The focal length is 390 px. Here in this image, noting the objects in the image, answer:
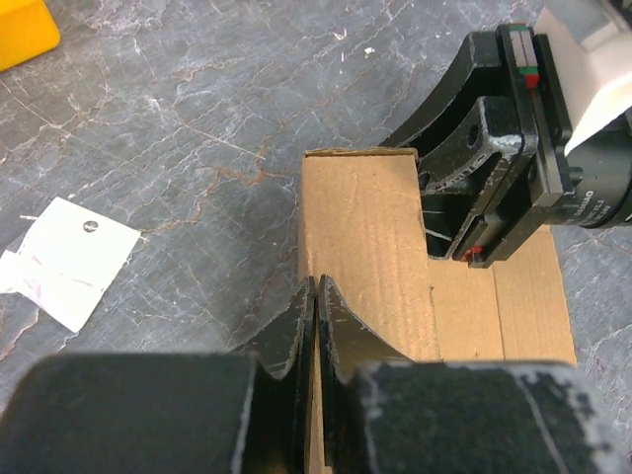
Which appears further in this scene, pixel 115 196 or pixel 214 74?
pixel 214 74

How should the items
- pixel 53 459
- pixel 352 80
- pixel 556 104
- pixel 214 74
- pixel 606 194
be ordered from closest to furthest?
pixel 53 459, pixel 556 104, pixel 606 194, pixel 214 74, pixel 352 80

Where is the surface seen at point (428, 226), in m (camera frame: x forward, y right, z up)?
(0.196, 0.054, 0.006)

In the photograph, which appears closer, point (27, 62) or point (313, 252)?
point (313, 252)

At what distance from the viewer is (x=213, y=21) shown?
0.269 metres

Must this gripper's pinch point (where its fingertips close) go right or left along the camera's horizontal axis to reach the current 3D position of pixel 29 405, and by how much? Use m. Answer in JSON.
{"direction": "left", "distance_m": 0.022}

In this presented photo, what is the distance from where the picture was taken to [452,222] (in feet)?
0.626

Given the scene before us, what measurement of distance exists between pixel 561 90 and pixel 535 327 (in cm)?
18.5

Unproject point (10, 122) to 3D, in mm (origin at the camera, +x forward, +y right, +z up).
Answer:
(225, -183, 68)

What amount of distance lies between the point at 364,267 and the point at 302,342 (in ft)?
0.234

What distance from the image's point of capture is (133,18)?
0.256 m

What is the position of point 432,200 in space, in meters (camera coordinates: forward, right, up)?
(0.188, 0.053, 0.018)

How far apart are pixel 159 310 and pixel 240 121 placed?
13.1cm

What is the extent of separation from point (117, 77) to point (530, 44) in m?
0.235

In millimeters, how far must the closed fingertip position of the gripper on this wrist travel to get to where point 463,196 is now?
79

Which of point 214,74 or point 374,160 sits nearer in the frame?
point 374,160

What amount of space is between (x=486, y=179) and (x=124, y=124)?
214 mm

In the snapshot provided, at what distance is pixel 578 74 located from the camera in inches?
4.84

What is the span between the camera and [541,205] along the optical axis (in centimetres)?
13.9

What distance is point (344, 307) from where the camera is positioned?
0.111 metres

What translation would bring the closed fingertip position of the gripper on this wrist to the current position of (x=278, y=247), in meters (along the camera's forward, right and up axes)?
(0.097, -0.025, 0.013)

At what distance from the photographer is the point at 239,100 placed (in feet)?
0.857

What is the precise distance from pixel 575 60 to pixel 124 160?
0.761 feet

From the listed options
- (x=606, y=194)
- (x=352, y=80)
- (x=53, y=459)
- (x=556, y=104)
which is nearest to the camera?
(x=53, y=459)

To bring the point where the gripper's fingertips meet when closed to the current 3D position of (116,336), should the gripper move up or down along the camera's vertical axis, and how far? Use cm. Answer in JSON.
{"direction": "down", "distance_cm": 3.6}

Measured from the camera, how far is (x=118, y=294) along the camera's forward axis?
0.721 ft

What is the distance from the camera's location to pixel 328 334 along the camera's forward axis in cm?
9.1
